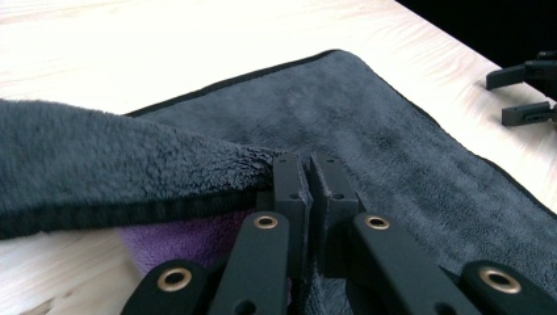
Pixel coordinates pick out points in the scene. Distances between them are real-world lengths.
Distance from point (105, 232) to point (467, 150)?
30.1cm
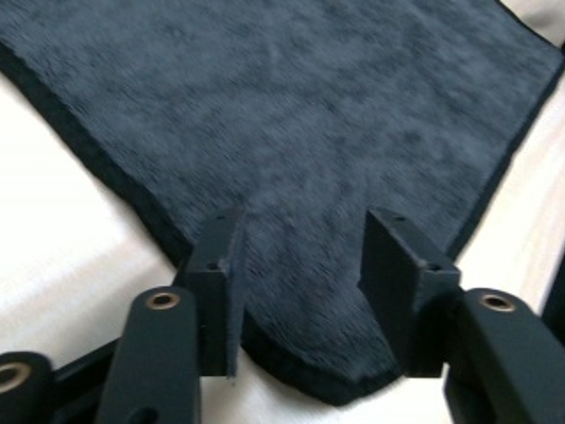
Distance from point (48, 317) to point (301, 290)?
8.5cm
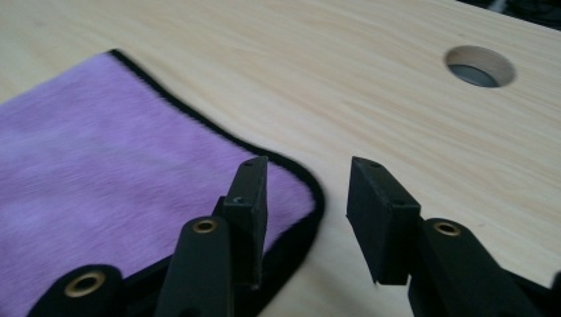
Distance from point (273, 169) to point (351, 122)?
6.4cm
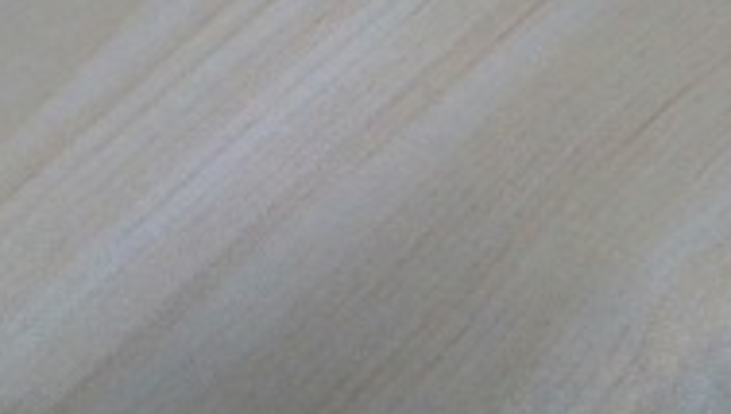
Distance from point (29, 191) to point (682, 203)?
9.2cm
